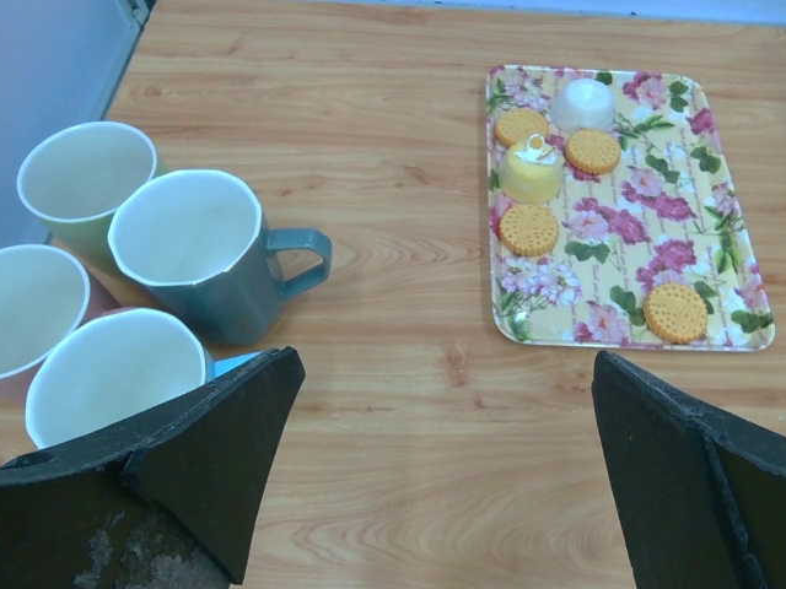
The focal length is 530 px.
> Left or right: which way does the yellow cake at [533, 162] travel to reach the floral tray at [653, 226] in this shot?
right
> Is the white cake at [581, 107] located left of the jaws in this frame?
no
